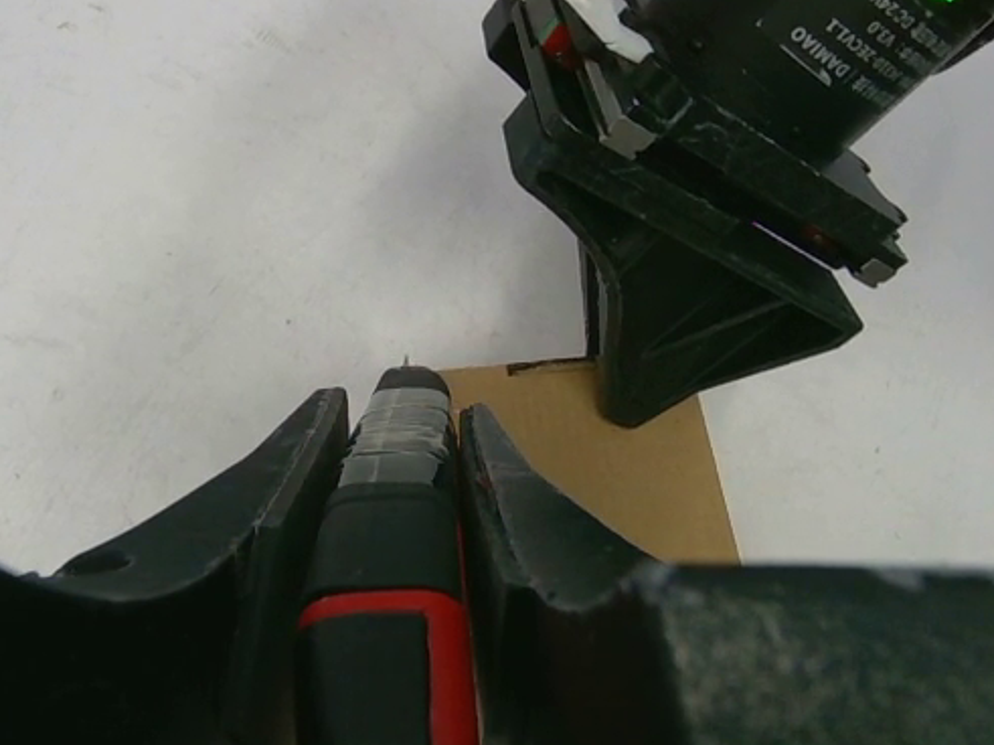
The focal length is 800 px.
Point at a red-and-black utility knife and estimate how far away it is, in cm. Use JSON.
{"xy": [381, 652], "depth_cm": 7.6}
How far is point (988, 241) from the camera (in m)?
0.350
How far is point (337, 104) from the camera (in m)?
0.347
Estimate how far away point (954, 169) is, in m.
0.363
